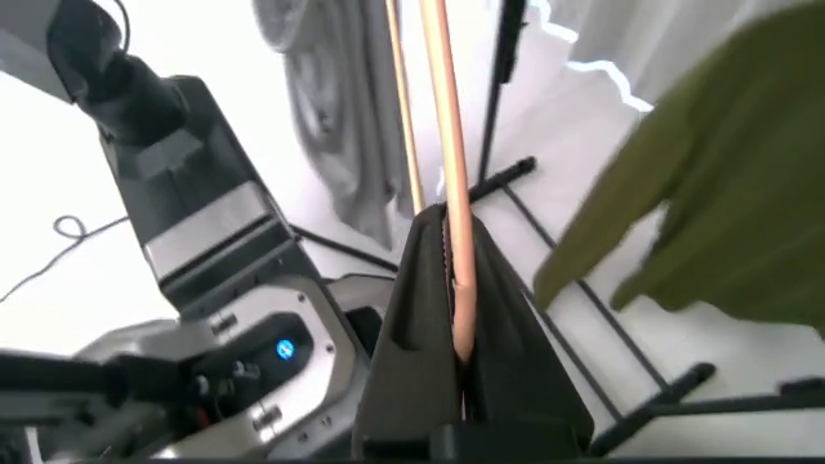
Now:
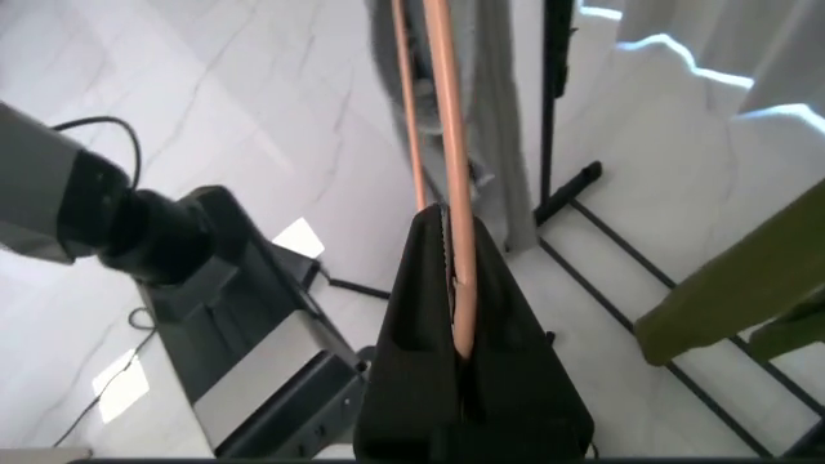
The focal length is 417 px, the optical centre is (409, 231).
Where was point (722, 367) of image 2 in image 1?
[598, 343]
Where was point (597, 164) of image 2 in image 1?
[532, 159]
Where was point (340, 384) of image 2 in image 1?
[277, 245]
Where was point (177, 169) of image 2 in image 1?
hidden
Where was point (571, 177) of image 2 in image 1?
[507, 166]
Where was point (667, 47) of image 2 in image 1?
[608, 75]
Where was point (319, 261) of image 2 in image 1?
hidden
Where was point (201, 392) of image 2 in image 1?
[154, 234]
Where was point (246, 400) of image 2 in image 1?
[194, 244]
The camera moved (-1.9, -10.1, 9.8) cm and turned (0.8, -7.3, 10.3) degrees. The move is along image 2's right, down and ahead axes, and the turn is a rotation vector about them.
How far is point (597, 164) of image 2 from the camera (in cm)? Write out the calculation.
Match in image 1: (532, 159)
Lens distortion: small
Without the rotation = (532, 159) rotated by (-0.8, 7.3, -10.3) degrees = (576, 135)
Parallax in y = 135 - 164 = -29 px
Pixels from centre = 135 - 231 = -96 px
Depth = (focal length · move down - pixels from centre · move ahead) / parallax = (417 · (-10.1) - (-96) · 9.8) / (-29) = (-4211.7 - (-940.8)) / (-29) = -3270.9 / (-29) = 112.8 cm
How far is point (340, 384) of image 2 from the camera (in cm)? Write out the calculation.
Match in image 1: (277, 245)
Lens distortion: small
Without the rotation = (277, 245) rotated by (-0.8, 7.3, -10.3) degrees = (338, 268)
Parallax in y = 268 - 384 = -116 px
Pixels from centre = 268 - 231 = 37 px
Depth = (focal length · move down - pixels from centre · move ahead) / parallax = (417 · (-10.1) - 37 · 9.8) / (-116) = (-4211.7 - 362.6) / (-116) = -4574.3 / (-116) = 39.4 cm
